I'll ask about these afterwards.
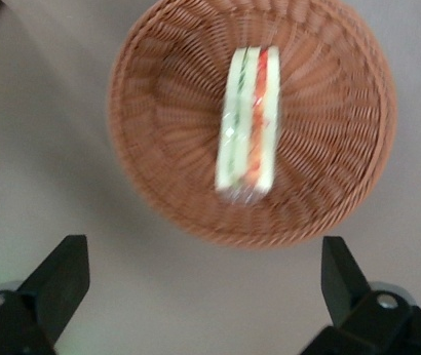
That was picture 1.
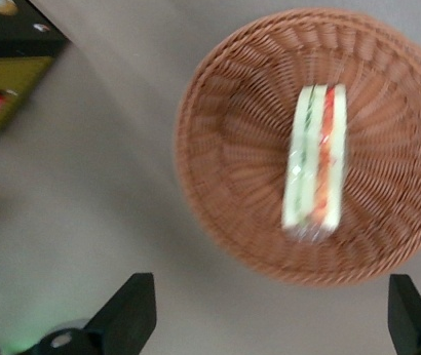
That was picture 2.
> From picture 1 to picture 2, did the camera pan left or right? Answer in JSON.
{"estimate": "left"}
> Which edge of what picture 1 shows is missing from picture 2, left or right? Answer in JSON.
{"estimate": "right"}
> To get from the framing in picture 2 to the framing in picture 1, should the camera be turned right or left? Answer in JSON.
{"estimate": "right"}
